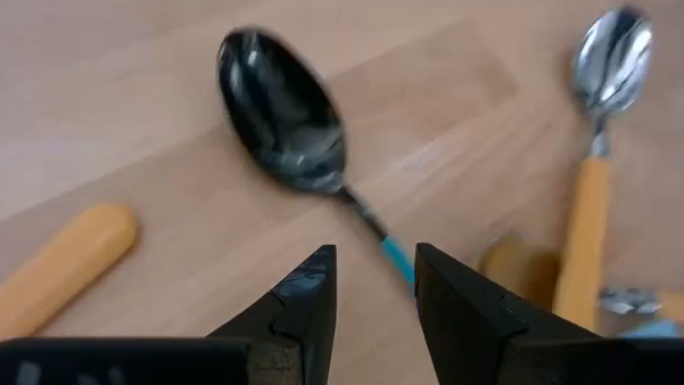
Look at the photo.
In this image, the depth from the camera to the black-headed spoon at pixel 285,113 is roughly 128 mm.
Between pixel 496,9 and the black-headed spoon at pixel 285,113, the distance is 149 mm.
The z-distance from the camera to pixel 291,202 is 143 mm.
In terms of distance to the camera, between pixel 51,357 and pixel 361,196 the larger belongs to pixel 361,196.
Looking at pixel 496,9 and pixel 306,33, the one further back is pixel 496,9.
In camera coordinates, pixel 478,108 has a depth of 180 mm.
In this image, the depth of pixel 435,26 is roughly 189 mm.
